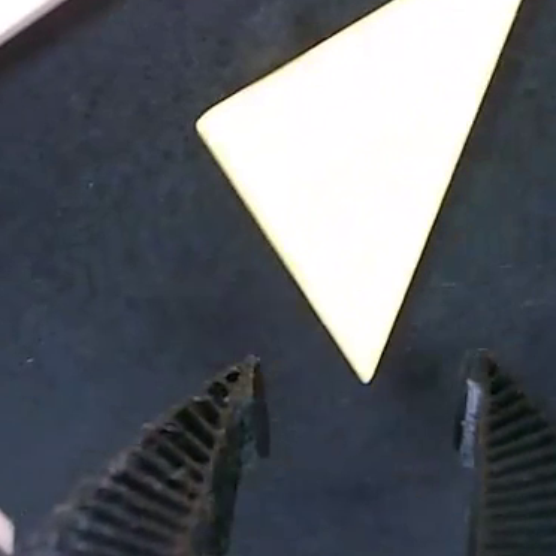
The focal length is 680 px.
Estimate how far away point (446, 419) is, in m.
0.17
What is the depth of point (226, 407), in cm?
11.4
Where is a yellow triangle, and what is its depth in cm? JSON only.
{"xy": [377, 196], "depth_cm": 14.1}
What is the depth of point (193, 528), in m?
0.09
